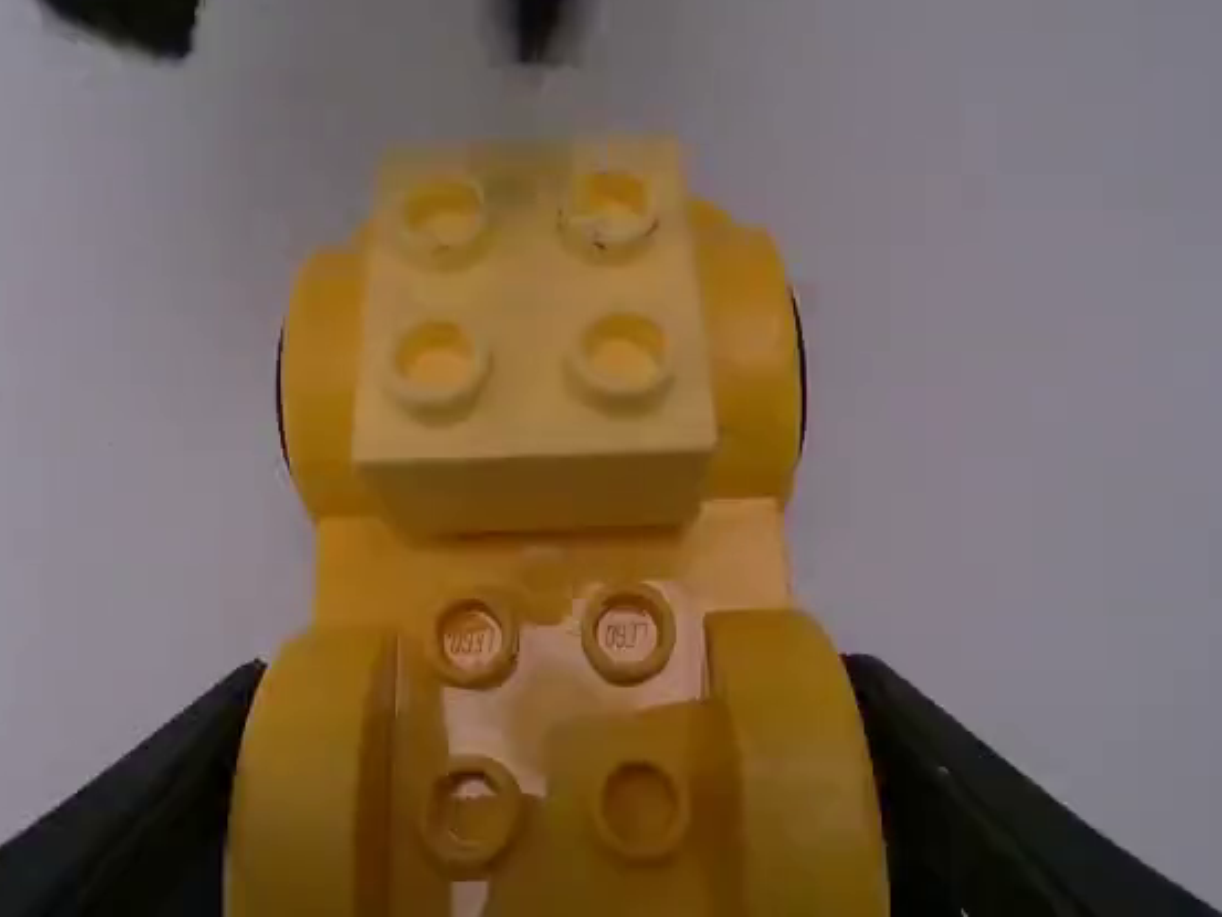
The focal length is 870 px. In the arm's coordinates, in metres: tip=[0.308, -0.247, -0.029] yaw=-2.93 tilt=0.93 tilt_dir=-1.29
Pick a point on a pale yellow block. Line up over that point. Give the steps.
Pale yellow block: pixel (485, 431)
Going straight down, the gripper lands at: (560, 708)
Error right in the picture ≈ -0.003 m
Error up in the picture ≈ 0.018 m
Picture right, in the arm's axes = (cos(yaw), sin(yaw)) = (cos(-2.93), sin(-2.93)) = (-0.978, -0.210)
Picture up, in the arm's axes = (-sin(yaw), cos(yaw)) = (0.210, -0.978)
Move = error right × picture right + error up × picture up = -0.003 × (-0.978, -0.210) + 0.018 × (0.210, -0.978) = (0.007, -0.017) m
Goal = tip + move = (0.308, -0.247) + (0.007, -0.017) = (0.315, -0.264) m
Length of the move = √(0.007² + (-0.017)²) = 0.018 m
Already lined up (within 0.02 m)? 0.018 < 0.02, so yes
